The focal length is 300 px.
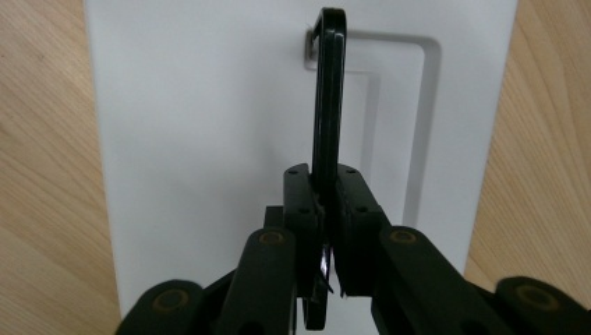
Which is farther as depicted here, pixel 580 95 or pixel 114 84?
pixel 580 95

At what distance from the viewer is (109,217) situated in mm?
153

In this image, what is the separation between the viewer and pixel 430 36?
0.419 feet

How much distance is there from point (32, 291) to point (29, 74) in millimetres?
111

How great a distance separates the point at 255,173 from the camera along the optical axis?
0.500 feet

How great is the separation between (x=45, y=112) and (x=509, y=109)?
23.7 cm

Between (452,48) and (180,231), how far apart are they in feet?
0.51

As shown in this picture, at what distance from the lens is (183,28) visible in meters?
0.12

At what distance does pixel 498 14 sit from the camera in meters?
0.13

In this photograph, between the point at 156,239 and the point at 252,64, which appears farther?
the point at 156,239

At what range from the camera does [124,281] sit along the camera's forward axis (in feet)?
0.53

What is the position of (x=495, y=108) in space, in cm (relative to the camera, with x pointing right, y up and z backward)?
(10.1, 3.0, -15.2)

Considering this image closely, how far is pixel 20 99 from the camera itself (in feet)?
0.45

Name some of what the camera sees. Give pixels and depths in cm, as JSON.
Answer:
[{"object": "lid", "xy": [208, 140], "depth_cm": 13.9}]

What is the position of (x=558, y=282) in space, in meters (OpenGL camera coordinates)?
(0.178, -0.078, -0.203)

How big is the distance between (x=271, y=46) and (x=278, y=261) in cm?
9.4

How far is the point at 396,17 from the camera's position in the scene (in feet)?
0.40

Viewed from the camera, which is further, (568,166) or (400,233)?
(568,166)
